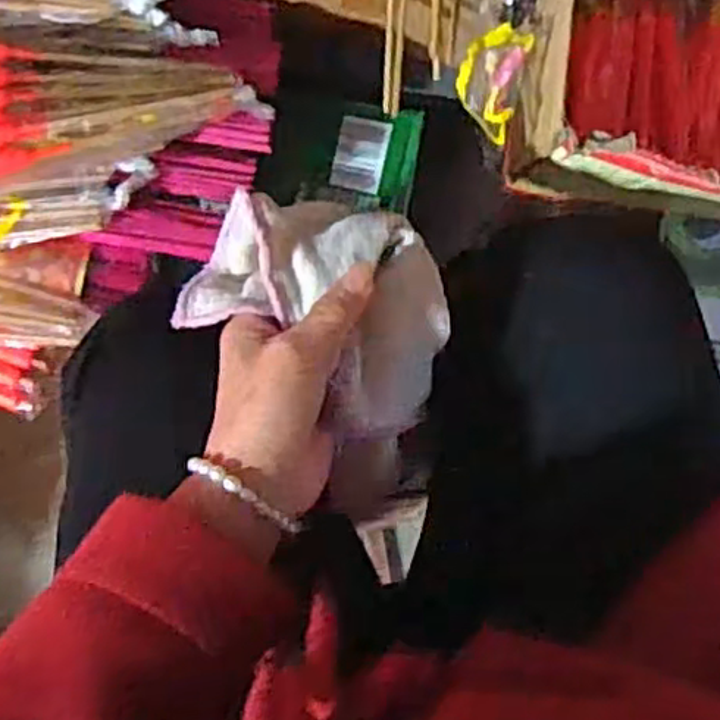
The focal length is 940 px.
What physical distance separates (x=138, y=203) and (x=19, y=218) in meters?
0.071

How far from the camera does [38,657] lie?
14.16 inches

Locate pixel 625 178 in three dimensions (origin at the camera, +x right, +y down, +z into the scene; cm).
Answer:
(14.4, -10.0, 52.9)

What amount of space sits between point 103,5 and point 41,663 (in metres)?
0.334

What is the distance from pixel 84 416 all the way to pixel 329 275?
16.7cm

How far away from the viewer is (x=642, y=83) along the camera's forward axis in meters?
0.625

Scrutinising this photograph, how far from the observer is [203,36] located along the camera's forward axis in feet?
1.755

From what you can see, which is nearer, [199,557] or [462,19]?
[199,557]

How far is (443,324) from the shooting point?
1.517 feet

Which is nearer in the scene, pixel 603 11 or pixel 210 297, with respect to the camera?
pixel 210 297

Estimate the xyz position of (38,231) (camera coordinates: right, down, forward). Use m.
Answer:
(-0.194, -0.077, 0.553)

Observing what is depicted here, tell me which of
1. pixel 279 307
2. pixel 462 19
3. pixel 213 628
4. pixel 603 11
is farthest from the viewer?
pixel 603 11

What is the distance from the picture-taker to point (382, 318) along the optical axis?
462 mm

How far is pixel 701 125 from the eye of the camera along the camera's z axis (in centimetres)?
62.6

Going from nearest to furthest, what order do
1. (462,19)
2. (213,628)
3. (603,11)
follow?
1. (213,628)
2. (462,19)
3. (603,11)

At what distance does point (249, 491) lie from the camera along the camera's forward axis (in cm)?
40.4

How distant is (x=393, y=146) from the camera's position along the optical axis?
654 millimetres

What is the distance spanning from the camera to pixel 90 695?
348mm

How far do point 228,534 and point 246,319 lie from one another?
0.107m

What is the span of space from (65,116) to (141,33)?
7.3cm

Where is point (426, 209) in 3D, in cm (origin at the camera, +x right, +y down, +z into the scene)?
(4.6, -10.7, 67.3)

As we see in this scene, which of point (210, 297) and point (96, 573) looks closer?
point (96, 573)

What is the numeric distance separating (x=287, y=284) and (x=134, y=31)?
19.4 cm
